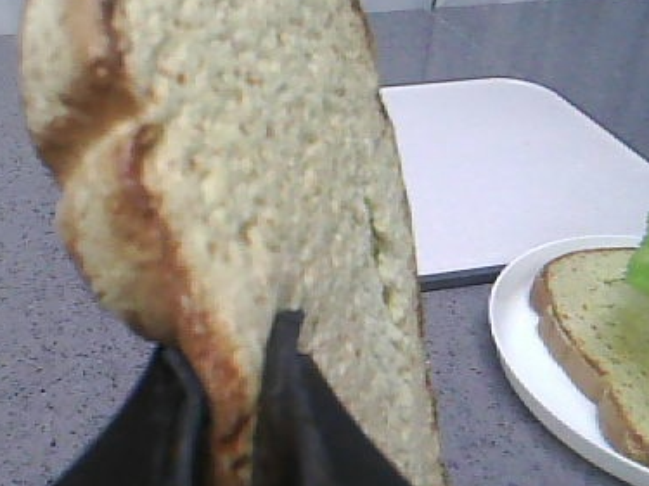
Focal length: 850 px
| viewer distance to the spot at <483, 44> | 31 in |
| farthest of the spot at <409, 120> and the spot at <246, 139> | The spot at <409, 120> |
| camera-nearest of the spot at <151, 218> and the spot at <438, 396> | The spot at <151, 218> |
